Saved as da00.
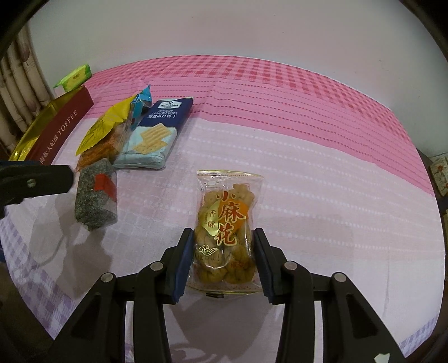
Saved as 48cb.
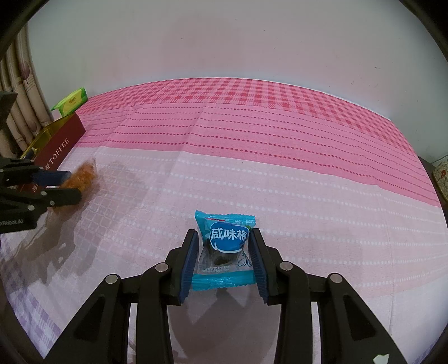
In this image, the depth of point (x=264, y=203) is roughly 14.7 cm.
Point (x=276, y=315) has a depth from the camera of 9.1 cm.
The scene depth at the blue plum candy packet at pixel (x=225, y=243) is 10.0 cm.
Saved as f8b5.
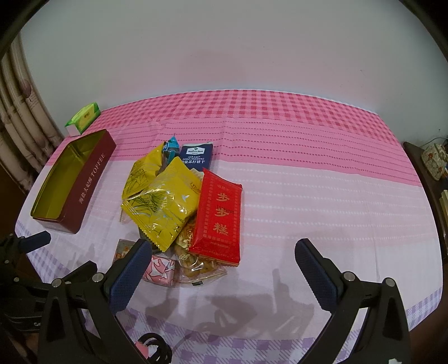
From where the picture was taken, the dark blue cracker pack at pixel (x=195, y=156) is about 26.3 cm away.
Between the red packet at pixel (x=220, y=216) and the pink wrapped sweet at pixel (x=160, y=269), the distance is 8.9 cm.
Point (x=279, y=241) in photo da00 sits 12.5 cm from the camera.
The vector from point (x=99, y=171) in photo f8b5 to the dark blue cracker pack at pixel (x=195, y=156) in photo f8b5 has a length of 21.4 cm.
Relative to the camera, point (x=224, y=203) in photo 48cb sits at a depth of 14.8 cm.
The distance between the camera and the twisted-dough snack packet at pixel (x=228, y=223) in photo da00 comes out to 10.8 cm.
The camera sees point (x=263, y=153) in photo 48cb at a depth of 18.4 cm.
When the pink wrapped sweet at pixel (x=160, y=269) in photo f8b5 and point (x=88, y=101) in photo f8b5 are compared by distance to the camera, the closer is the pink wrapped sweet at pixel (x=160, y=269) in photo f8b5.
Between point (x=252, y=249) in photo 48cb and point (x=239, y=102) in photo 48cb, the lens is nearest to point (x=252, y=249) in photo 48cb.
